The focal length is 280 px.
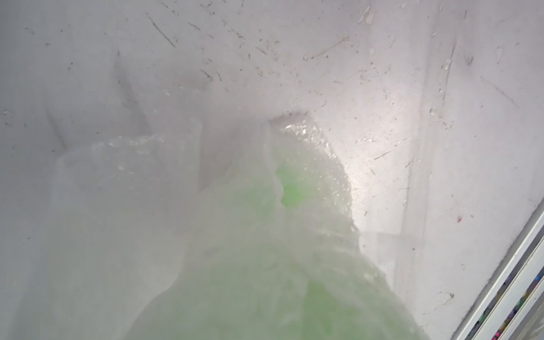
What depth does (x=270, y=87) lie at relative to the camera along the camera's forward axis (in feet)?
0.608

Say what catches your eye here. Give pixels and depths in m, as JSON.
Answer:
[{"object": "bubble wrap", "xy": [140, 208], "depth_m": 0.197}]

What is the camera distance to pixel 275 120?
0.190 metres

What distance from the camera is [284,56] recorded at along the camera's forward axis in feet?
0.596

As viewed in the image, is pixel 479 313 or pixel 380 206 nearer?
pixel 380 206

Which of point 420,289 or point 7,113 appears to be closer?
point 7,113

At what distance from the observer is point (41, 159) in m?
0.185

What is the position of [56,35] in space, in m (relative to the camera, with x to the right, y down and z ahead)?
(-0.122, -0.071, 0.171)

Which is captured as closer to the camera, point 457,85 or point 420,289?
point 457,85

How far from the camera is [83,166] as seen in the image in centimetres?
18.8

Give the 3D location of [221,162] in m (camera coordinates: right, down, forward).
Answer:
(-0.034, -0.004, 0.194)

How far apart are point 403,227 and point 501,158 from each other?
9.3 centimetres

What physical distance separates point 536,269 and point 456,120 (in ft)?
0.563

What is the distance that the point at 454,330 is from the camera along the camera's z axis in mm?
248

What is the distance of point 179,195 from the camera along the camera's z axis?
0.196 m

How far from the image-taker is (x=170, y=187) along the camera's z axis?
0.639 feet

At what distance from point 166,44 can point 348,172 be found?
0.143m

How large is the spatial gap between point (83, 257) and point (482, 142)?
307mm
